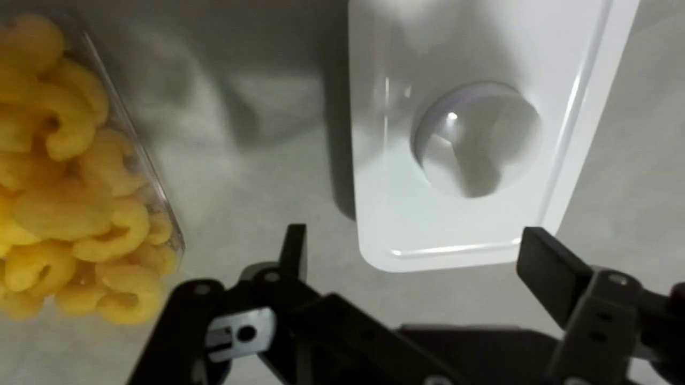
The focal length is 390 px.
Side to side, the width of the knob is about 5.0 cm.
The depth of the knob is 16.5 cm.
